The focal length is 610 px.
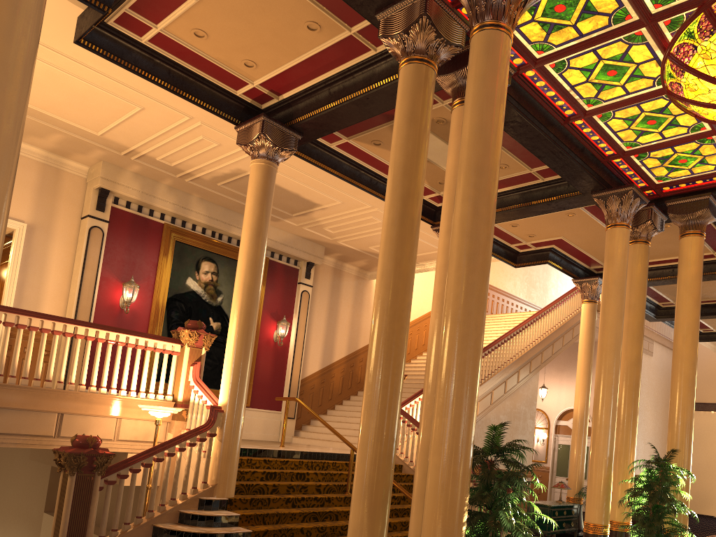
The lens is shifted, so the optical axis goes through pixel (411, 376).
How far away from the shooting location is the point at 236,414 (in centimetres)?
781

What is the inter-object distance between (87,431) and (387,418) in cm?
462

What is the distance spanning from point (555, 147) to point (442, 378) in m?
4.77

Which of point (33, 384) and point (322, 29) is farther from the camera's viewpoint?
point (33, 384)

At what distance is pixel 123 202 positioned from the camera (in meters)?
11.6

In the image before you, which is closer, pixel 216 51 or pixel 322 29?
pixel 322 29

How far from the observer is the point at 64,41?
7.44m

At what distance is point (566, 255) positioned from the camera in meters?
13.4

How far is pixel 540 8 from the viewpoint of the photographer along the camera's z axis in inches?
234

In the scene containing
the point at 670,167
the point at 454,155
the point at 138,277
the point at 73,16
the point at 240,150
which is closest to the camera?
the point at 454,155

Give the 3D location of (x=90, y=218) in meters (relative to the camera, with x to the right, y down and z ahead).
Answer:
(-5.76, -2.87, 11.03)

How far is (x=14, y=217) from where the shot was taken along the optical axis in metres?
10.4

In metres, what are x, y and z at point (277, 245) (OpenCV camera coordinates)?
(-2.95, -2.98, 13.76)

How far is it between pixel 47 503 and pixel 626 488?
992 cm

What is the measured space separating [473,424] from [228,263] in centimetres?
994

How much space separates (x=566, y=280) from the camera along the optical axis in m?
25.5

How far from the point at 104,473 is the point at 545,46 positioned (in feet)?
21.6

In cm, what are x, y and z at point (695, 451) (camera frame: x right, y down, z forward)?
(1147, 294, 2400)

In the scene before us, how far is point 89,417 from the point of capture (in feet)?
25.5

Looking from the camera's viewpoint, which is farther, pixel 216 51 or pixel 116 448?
pixel 116 448

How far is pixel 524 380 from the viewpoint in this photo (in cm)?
1579

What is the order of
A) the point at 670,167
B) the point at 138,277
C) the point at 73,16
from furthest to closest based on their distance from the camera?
the point at 138,277
the point at 670,167
the point at 73,16

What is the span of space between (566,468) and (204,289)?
13652 millimetres
